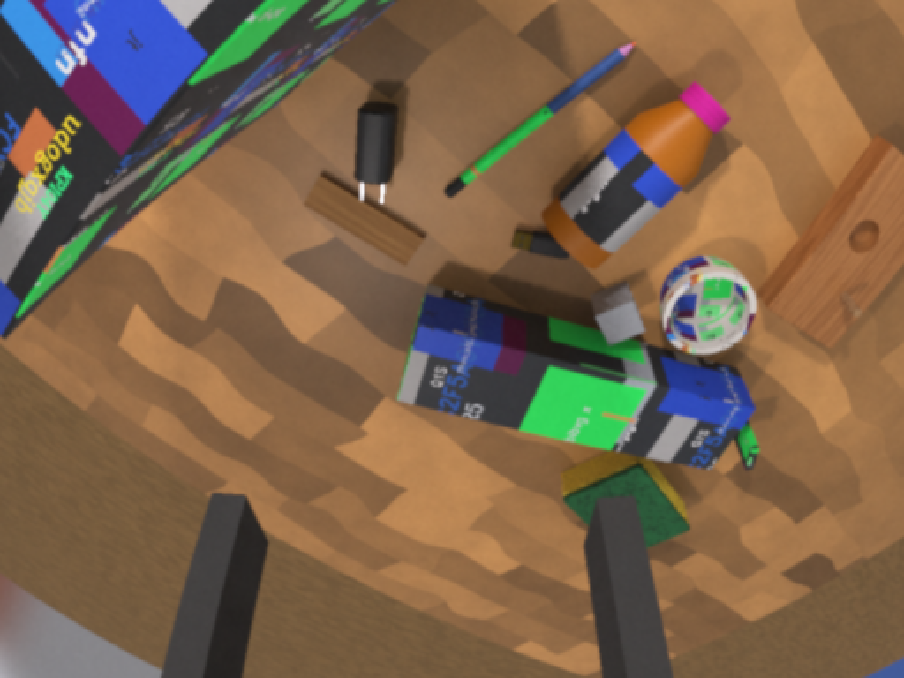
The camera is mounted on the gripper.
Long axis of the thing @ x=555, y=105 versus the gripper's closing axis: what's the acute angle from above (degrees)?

About 43 degrees

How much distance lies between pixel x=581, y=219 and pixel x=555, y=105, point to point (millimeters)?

About 69 millimetres

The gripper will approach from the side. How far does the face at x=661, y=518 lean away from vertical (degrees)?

About 90 degrees

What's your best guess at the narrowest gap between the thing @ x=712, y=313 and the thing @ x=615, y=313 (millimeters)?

About 13 millimetres

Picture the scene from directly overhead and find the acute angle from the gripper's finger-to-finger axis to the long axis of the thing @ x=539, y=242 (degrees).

About 10 degrees

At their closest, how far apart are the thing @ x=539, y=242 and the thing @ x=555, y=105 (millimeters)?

About 43 millimetres

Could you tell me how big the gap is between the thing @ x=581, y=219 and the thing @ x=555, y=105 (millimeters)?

About 30 millimetres

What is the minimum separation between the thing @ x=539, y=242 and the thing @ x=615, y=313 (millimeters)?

About 36 millimetres

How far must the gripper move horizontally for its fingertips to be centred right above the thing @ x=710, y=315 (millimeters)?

About 187 millimetres

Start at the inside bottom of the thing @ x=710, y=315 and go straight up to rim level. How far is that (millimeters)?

About 26 millimetres

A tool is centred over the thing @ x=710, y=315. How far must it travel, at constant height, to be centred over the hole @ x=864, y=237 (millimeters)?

About 123 millimetres

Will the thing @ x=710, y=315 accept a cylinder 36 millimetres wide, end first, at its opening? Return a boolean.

True

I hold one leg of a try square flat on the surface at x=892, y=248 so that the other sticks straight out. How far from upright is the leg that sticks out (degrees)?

About 0 degrees

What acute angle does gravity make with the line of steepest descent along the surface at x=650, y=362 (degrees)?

About 0 degrees

